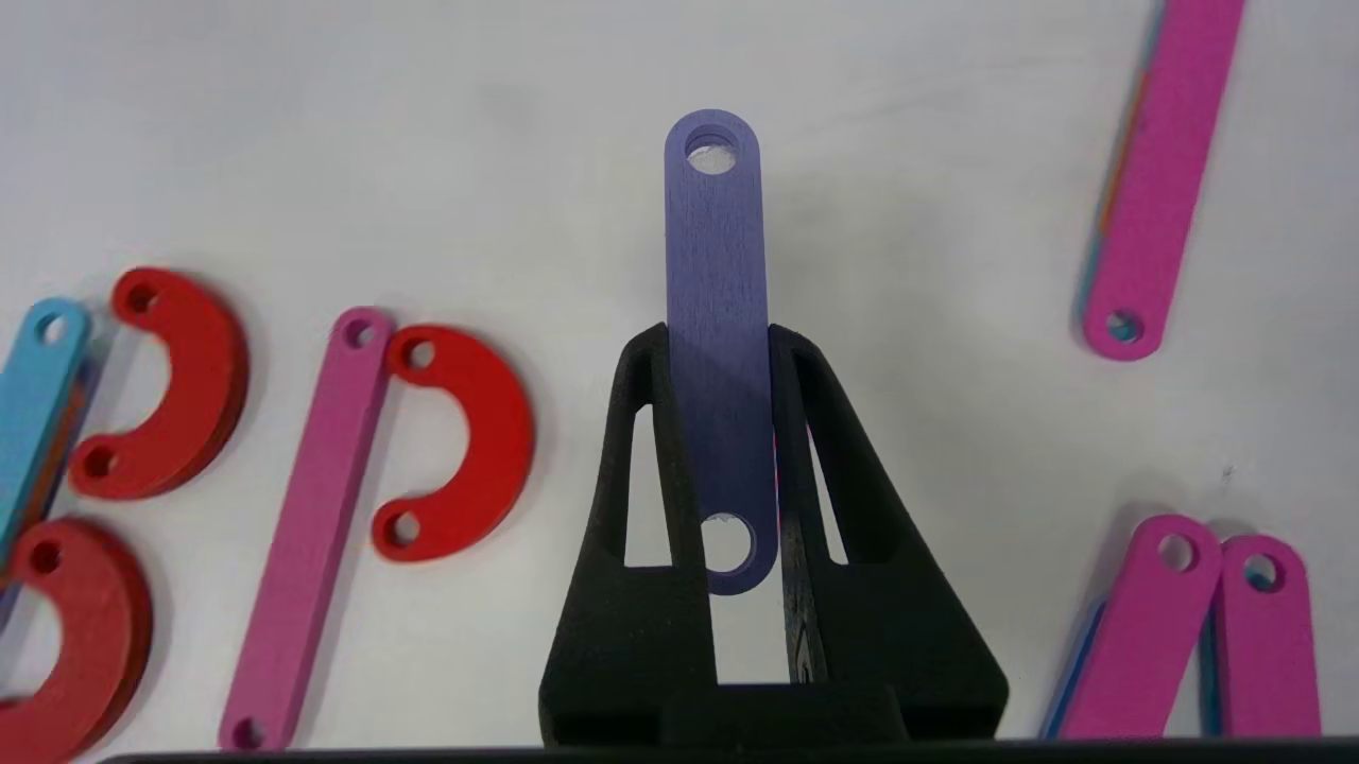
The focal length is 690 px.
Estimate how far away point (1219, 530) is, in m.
0.180
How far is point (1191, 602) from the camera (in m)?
0.167
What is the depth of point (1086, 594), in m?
0.179
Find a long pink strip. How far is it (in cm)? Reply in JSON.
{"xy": [1267, 656], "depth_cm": 16.4}
